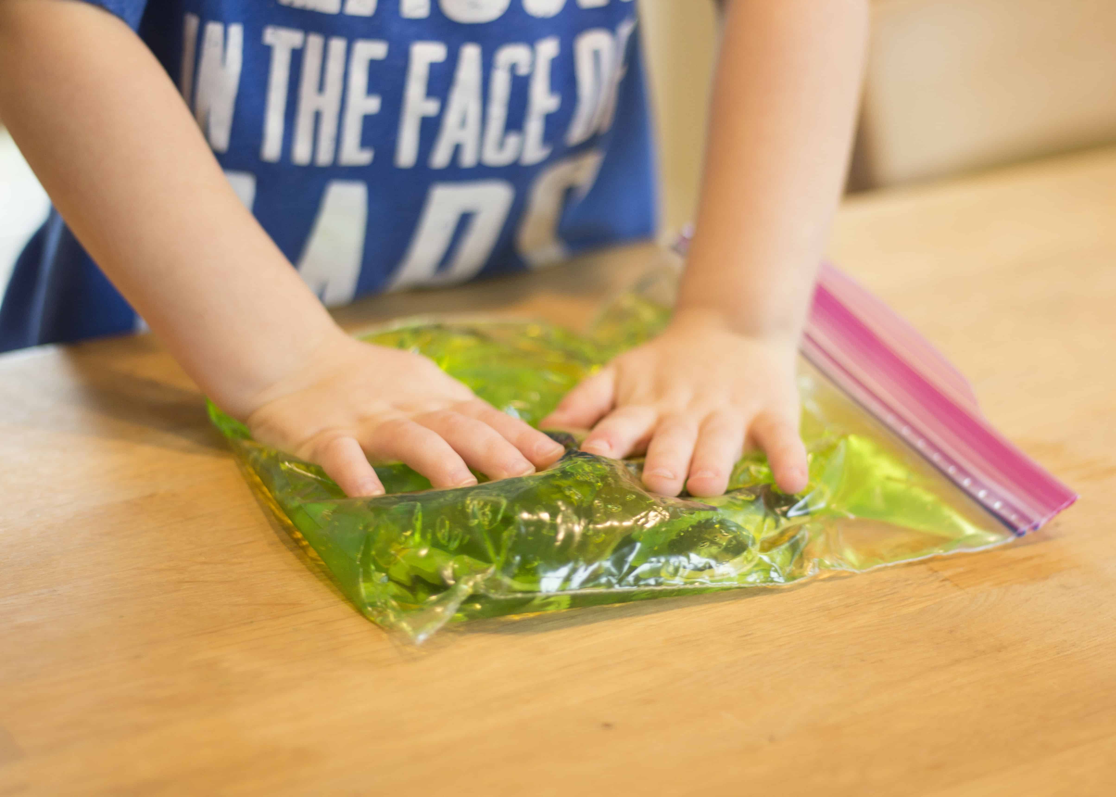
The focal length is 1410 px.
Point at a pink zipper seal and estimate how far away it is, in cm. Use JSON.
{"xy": [923, 400], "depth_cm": 50.6}
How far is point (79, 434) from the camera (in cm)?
49.2
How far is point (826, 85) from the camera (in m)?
0.536
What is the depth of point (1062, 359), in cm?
55.3
